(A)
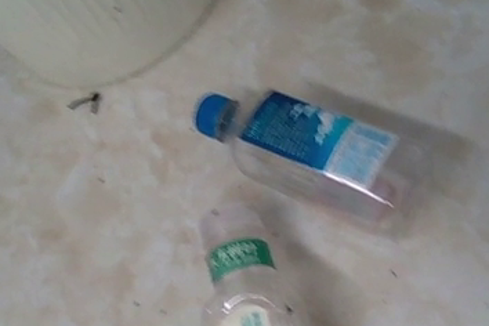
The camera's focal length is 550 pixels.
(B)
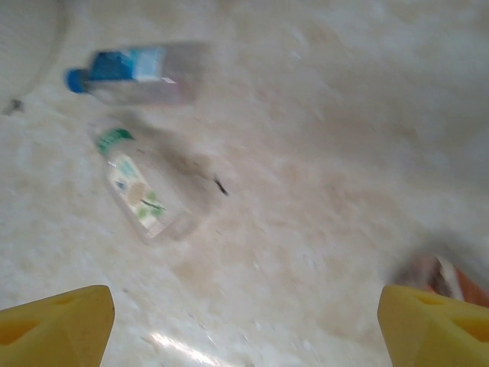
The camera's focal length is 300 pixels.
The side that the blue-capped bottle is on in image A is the right.
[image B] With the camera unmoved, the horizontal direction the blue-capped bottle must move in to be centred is right.
